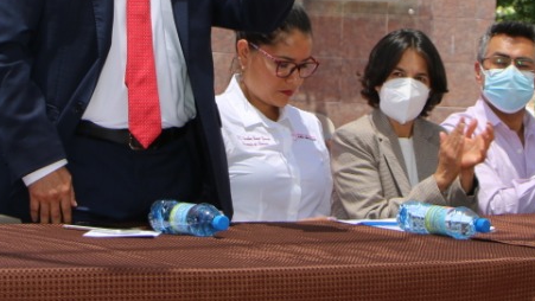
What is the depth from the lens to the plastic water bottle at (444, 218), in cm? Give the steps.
Opposite edges: (397, 218), (492, 227)
Actual span parallel to the image plane: about 19.3 cm
Span in the image = sqrt((492 - 397)^2 + (227 - 218)^2) = 95 px
Focal length: about 1380 px
Distance = focal length * actual span / span in the image = 1380 * 19.3 / 95 = 280.4 cm
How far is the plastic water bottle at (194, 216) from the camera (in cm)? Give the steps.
Opposite edges: (148, 215), (230, 222)
Actual span parallel to the image plane: about 15.5 cm
Span in the image = sqrt((230 - 148)^2 + (222 - 215)^2) = 82 px
Distance = focal length * actual span / span in the image = 1380 * 15.5 / 82 = 260.9 cm
